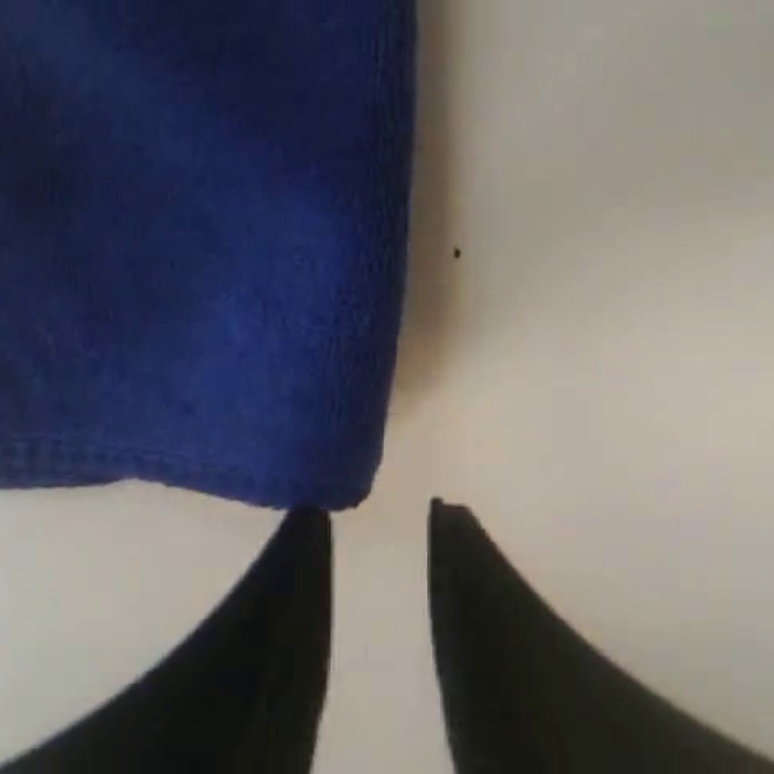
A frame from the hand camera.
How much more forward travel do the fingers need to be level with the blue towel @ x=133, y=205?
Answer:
about 40 mm
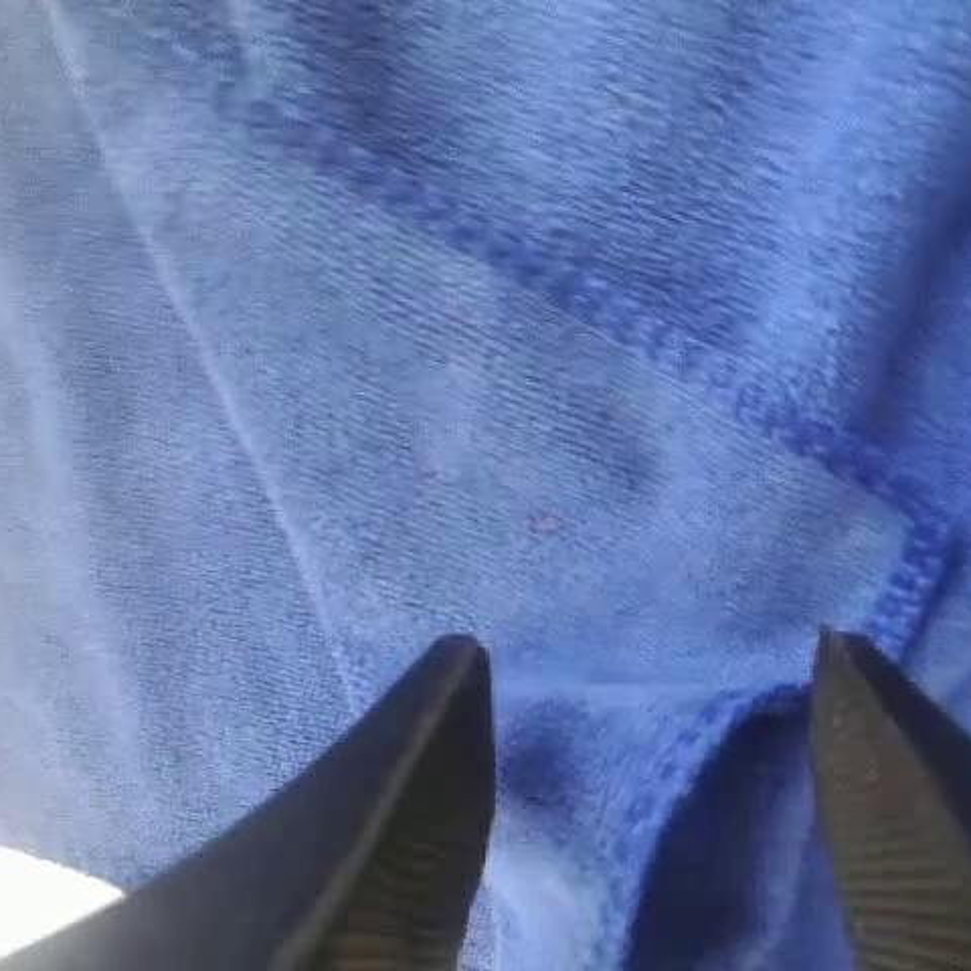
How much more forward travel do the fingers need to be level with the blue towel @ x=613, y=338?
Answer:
about 26 mm
